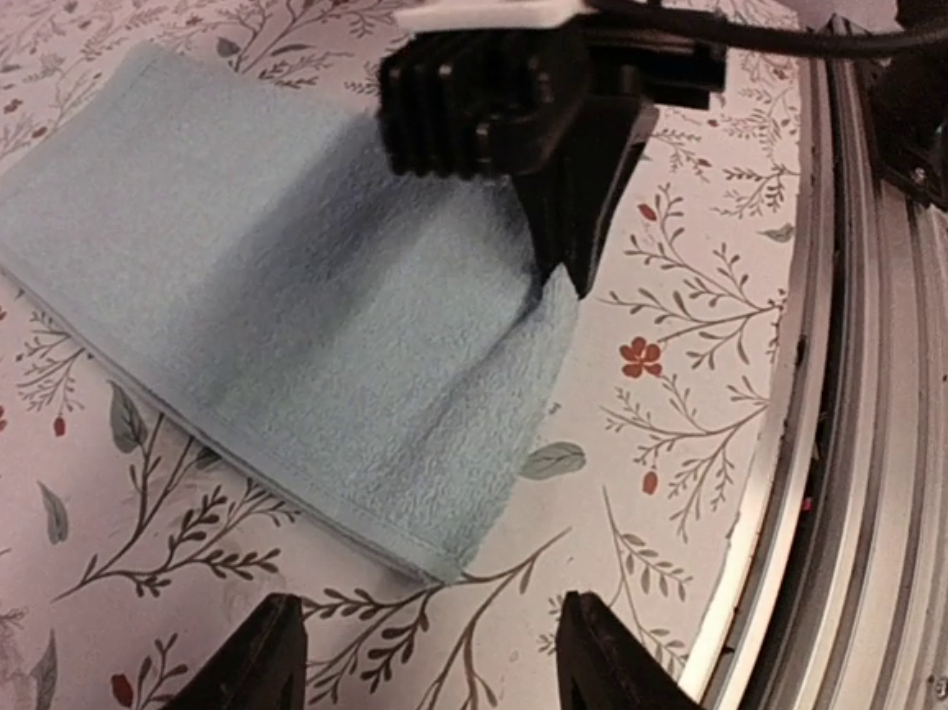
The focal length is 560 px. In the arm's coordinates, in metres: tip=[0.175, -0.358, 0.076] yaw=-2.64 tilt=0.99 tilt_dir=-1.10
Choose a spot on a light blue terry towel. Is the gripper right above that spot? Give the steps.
Light blue terry towel: at (346, 322)
Spot straight below the gripper: (423, 631)
Error right in the picture ≈ -0.028 m
Error up in the picture ≈ 0.101 m
Picture right, in the arm's axes = (cos(yaw), sin(yaw)) = (cos(-2.64), sin(-2.64)) = (-0.877, -0.481)
Picture up, in the arm's axes = (-sin(yaw), cos(yaw)) = (0.481, -0.877)
Move = error right * picture right + error up * picture up = -0.028 * (-0.877, -0.481) + 0.101 * (0.481, -0.877) = (0.073, -0.075) m
Goal = tip + move = (0.175, -0.358) + (0.073, -0.075) = (0.248, -0.433) m
Distance to move = sqrt(0.073^2 + (-0.075)^2) = 0.105 m
Lined up (within 0.02 m)? 0.105 >= 0.02, so no
